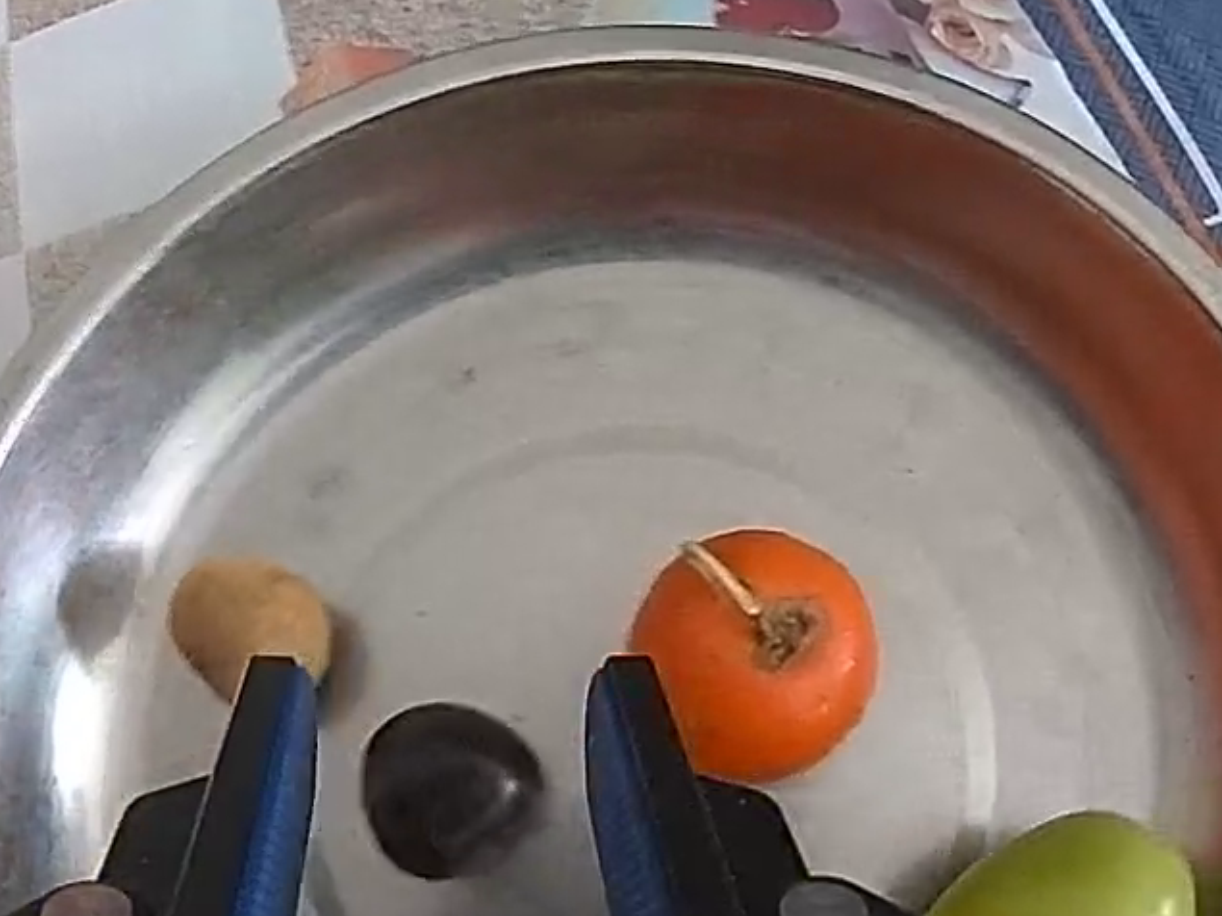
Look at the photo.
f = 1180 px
Q: Find the green fruit. Give the pixel, then the depth in mm.
A: 1072,901, 126 mm
Q: Does the photo show a small brown fruit?
A: yes
Q: Find the steel bowl and give the pixel.
A: 1120,301
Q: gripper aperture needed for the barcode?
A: not found
Q: Find the dark fruit and give the pixel.
A: 447,786
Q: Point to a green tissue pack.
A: not in the image
